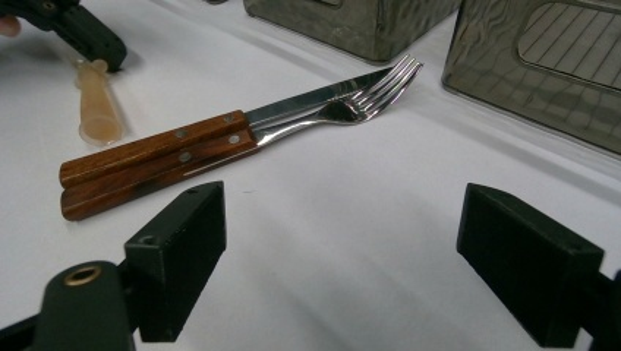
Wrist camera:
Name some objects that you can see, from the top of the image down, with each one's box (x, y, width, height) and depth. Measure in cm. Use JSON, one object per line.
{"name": "gray transparent plastic bin", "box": [442, 0, 179, 158], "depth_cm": 17.1}
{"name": "gray transparent plastic bin", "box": [243, 0, 217, 63], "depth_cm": 20.0}
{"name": "beige plastic tube", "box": [76, 60, 47, 86], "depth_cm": 18.0}
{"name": "wooden handled knife", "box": [60, 69, 330, 152], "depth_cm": 15.3}

